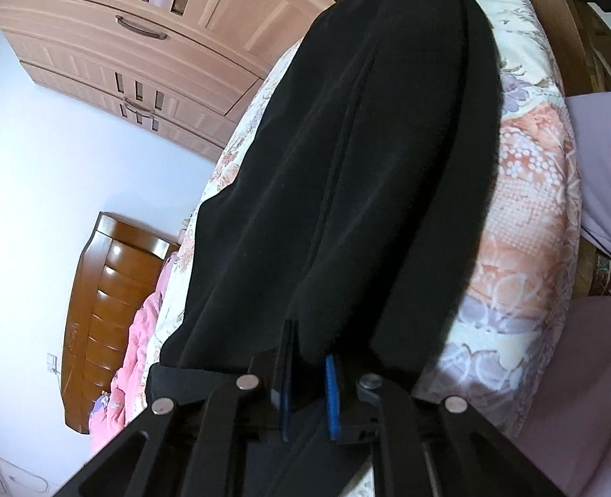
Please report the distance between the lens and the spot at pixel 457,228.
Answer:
Close to 9.7 centimeters.
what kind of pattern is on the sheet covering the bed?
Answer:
a floral print
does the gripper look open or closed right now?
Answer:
mostly closed, pinching black fabric
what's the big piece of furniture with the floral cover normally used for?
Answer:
sleeping or lying on
